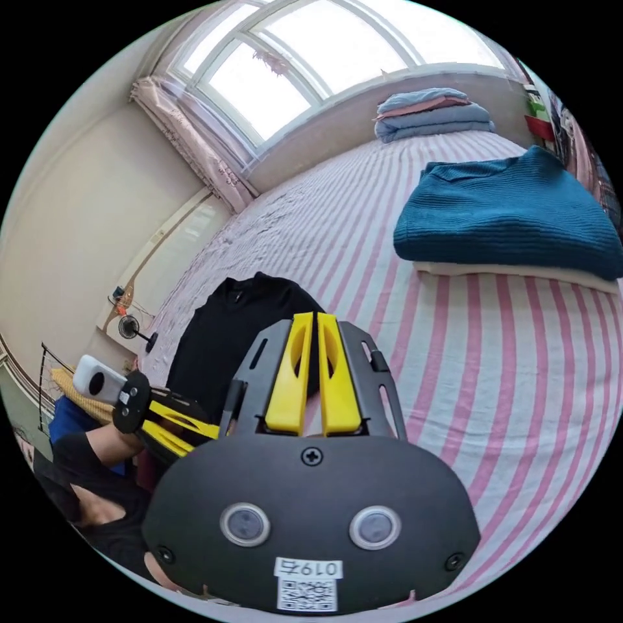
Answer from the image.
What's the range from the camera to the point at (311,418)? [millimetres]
roughly 218 millimetres
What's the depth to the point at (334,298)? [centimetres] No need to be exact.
roughly 32 centimetres
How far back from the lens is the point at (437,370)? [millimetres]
roughly 164 millimetres
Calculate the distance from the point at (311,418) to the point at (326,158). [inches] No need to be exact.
roughly 79 inches
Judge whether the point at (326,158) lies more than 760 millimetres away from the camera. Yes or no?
yes
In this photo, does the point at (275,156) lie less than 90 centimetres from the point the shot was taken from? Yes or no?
no
